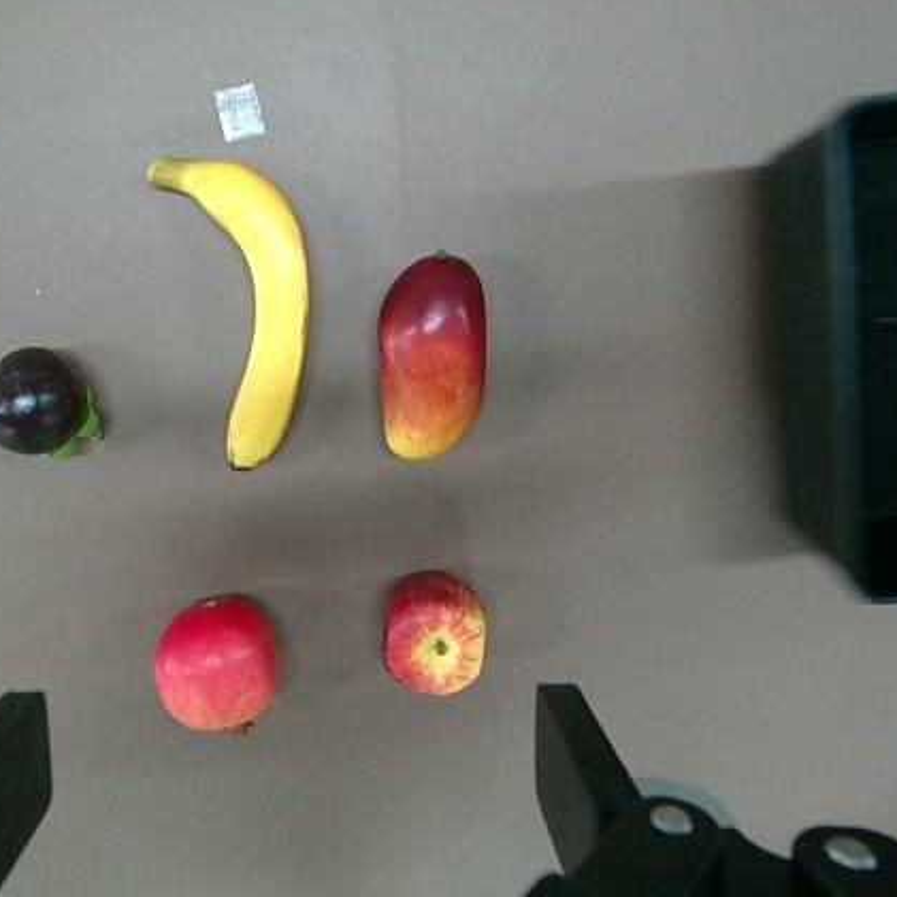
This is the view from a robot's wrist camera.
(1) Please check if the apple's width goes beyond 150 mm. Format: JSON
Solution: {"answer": false}
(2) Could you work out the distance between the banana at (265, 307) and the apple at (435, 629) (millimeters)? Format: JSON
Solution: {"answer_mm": 215}
